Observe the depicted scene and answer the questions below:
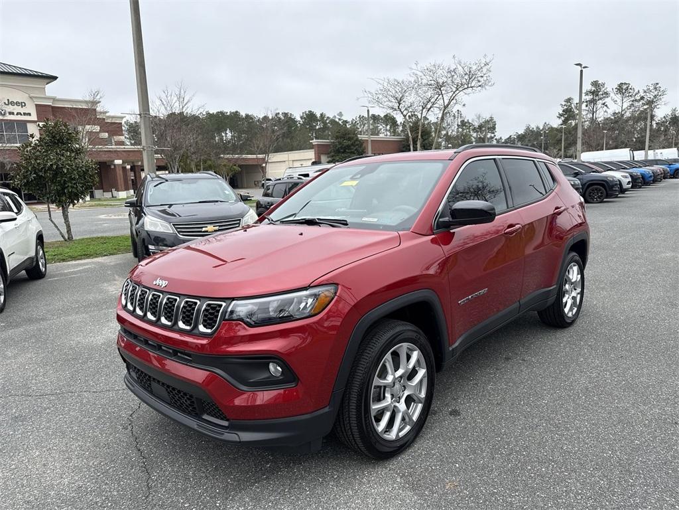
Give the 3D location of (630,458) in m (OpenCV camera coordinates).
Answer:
(1.65, 1.15, 2.63)

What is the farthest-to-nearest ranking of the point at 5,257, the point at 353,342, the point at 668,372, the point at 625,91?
1. the point at 625,91
2. the point at 5,257
3. the point at 668,372
4. the point at 353,342

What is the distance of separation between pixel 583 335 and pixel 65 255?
9.69 m

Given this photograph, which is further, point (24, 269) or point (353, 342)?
point (24, 269)

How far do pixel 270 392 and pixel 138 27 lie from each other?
12.0m

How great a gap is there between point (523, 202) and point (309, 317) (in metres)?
2.54

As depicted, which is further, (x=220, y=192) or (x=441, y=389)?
(x=220, y=192)

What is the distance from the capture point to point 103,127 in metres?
44.2

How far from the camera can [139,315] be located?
2.66m

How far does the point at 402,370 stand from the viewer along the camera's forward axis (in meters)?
2.71

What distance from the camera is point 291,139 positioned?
75938 mm

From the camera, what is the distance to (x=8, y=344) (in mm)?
4809

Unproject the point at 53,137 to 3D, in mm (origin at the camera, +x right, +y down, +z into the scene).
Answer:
(-7021, -2872, 11391)

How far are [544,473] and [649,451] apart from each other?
0.70m

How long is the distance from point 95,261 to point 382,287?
856 cm

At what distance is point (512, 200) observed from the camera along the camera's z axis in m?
3.85

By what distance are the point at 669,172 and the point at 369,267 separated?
151 feet

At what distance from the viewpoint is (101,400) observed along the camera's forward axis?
11.6 ft

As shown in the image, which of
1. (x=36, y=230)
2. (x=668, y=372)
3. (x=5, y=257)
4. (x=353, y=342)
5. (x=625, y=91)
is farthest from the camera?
(x=625, y=91)

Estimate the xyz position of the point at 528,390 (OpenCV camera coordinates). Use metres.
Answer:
(1.41, 1.01, 3.48)

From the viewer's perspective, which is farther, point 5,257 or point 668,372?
point 5,257

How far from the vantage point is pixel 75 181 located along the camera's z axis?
11359 millimetres

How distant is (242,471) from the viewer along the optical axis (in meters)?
2.64
